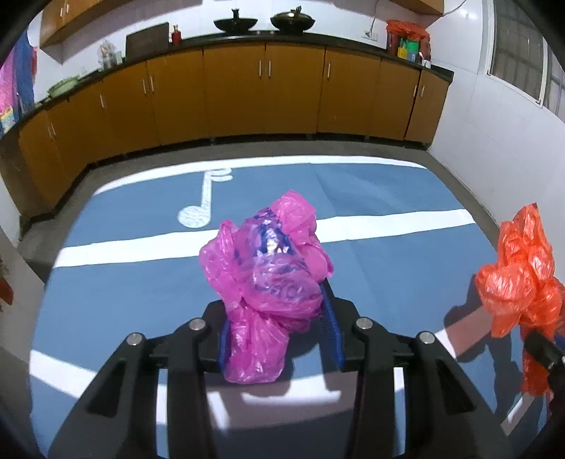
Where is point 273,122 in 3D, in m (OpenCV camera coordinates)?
(-0.055, -0.730, 1.337)

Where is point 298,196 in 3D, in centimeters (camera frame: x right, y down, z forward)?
(1.0, -2.1, 13.0)

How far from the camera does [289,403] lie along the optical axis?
0.313ft

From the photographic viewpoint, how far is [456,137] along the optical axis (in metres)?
1.229

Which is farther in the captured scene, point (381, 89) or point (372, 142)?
point (372, 142)

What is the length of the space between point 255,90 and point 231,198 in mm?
1268

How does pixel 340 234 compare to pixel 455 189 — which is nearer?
pixel 340 234

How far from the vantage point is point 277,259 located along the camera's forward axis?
91mm

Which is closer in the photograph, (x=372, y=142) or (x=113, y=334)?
(x=113, y=334)

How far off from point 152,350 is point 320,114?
1.560 m

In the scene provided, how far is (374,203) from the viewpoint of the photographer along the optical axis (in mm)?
220

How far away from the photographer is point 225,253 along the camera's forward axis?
0.098 meters

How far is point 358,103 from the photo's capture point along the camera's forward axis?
1.284 metres

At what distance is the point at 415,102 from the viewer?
1262 mm

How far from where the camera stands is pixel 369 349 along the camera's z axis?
6.2 cm

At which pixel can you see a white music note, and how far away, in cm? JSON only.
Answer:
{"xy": [203, 201], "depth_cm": 21.1}

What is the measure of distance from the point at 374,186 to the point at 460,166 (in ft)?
5.804

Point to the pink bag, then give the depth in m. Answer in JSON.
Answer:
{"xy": [267, 279], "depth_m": 0.087}

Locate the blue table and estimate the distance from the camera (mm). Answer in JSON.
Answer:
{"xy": [371, 198], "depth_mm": 226}
